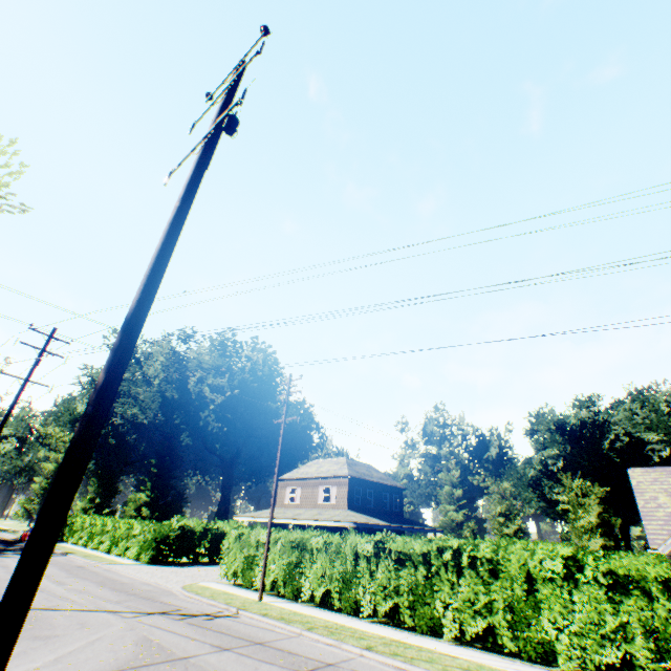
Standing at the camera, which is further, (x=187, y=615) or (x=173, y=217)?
(x=187, y=615)

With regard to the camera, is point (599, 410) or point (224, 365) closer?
point (224, 365)

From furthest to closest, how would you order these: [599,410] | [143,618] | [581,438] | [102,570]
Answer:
[599,410], [581,438], [102,570], [143,618]

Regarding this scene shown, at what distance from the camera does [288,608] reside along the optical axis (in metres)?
15.2

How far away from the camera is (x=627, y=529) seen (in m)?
61.5

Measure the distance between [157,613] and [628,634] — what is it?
1610cm

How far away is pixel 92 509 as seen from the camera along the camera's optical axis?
62.9 meters

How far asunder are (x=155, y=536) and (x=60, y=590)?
490 inches

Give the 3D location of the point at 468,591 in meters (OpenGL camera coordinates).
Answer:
(4.79, -9.26, -12.12)

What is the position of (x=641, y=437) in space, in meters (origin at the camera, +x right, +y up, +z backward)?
(46.14, -15.43, -50.66)

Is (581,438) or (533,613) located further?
(581,438)

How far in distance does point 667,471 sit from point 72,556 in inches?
1758

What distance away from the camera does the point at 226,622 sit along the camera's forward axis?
1298cm

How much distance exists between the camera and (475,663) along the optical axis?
1012 centimetres

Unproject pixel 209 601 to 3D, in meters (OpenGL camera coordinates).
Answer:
(-5.96, -12.55, -15.84)

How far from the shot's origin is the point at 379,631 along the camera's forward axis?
1267 centimetres

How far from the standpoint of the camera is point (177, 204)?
499 cm

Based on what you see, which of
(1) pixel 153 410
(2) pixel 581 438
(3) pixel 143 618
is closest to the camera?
(3) pixel 143 618

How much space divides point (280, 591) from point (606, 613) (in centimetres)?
1465

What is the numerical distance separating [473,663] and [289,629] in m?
6.41

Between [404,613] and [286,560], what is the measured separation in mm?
7332

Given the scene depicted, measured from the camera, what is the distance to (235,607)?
14781 mm

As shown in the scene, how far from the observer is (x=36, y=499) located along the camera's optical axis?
73.4m
